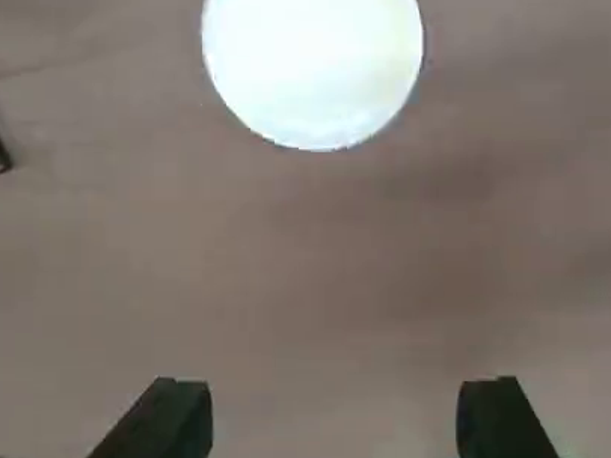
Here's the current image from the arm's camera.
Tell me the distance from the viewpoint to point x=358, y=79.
about 0.502 m
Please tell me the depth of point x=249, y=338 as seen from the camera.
about 0.633 m
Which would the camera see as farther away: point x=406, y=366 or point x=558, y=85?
point x=406, y=366
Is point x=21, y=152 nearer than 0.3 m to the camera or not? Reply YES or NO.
NO
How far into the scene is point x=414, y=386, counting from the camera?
about 0.636 m
